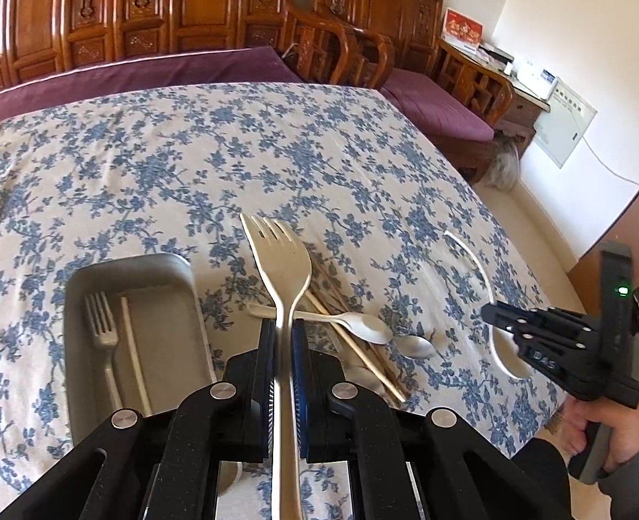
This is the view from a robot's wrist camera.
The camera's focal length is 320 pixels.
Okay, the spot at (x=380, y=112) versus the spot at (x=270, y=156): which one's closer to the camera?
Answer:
The spot at (x=270, y=156), it seems.
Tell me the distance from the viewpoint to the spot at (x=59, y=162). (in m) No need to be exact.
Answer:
Approximately 0.36 m.
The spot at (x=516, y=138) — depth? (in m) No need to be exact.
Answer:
Estimated at 1.46 m.
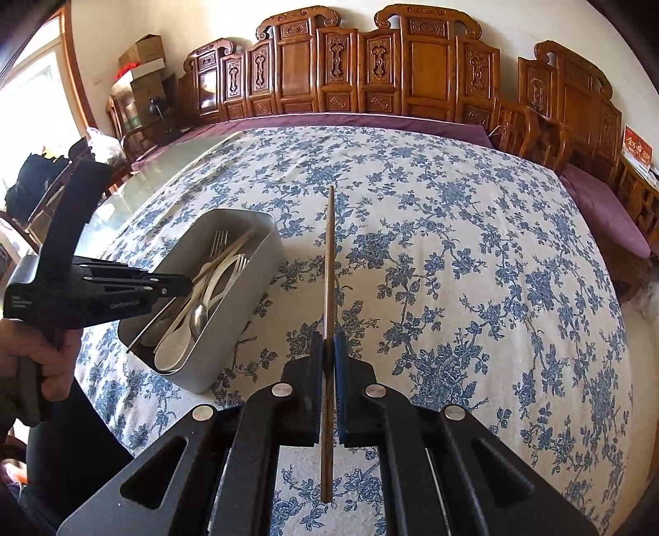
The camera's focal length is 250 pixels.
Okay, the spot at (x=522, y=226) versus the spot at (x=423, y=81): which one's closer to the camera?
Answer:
The spot at (x=522, y=226), it seems.
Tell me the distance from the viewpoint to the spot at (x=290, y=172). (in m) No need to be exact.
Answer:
Approximately 0.45 m.
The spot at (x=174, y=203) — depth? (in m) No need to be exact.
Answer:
Estimated at 0.45 m.
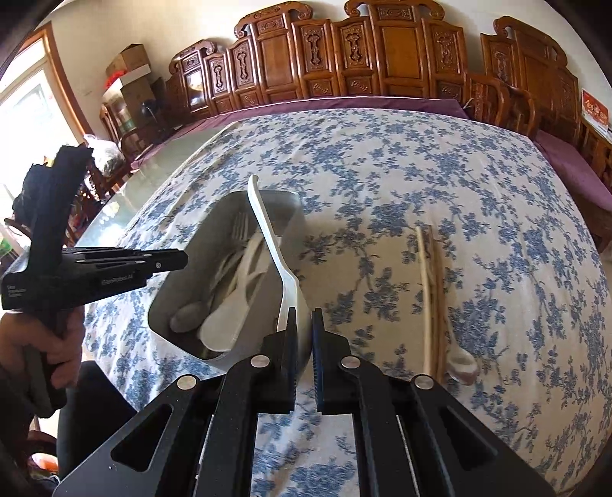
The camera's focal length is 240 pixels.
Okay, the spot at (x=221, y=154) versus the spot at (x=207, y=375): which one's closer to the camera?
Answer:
The spot at (x=207, y=375), it seems.
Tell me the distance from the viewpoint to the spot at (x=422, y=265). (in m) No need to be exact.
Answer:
Approximately 0.24 m.
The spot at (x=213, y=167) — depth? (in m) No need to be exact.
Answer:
Estimated at 0.49 m.
